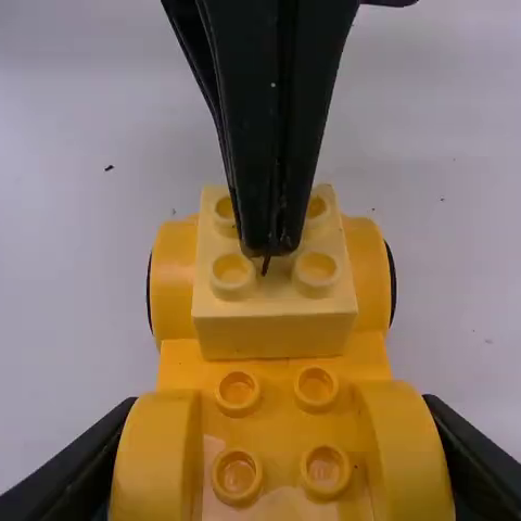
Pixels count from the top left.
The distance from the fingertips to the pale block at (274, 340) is 0.8 in.
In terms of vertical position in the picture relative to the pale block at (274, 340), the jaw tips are further down.
